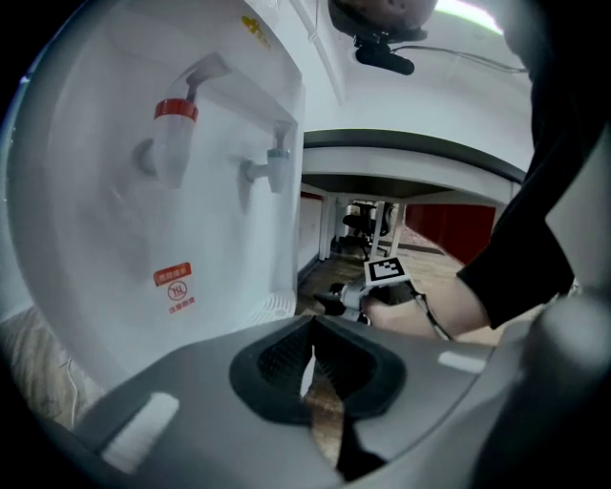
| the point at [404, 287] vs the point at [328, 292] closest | the point at [404, 287] |
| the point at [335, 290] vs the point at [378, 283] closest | the point at [378, 283] |
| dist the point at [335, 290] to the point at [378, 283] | 9 cm |
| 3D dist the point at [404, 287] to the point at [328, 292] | 13 cm |
